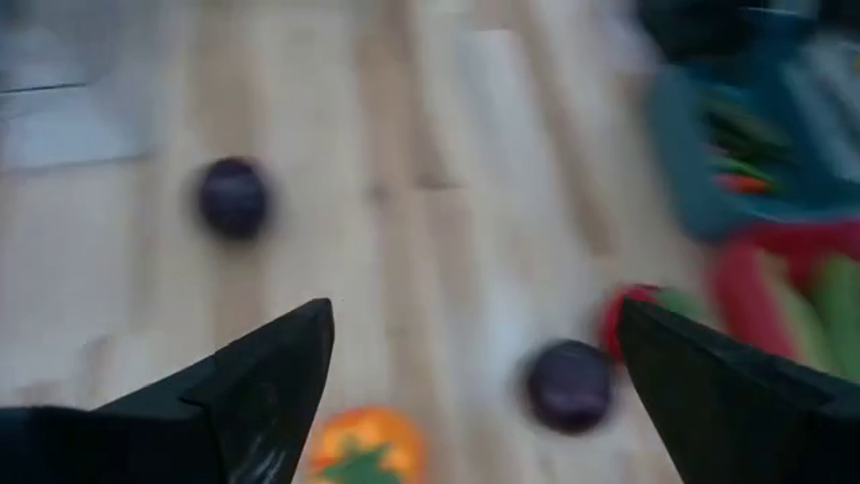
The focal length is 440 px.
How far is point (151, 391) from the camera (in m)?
0.063
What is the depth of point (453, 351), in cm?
33.7
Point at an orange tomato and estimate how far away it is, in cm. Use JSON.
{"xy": [366, 444], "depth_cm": 25.6}
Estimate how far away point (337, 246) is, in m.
0.364
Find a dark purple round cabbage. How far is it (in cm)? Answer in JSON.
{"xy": [569, 371], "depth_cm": 28.7}
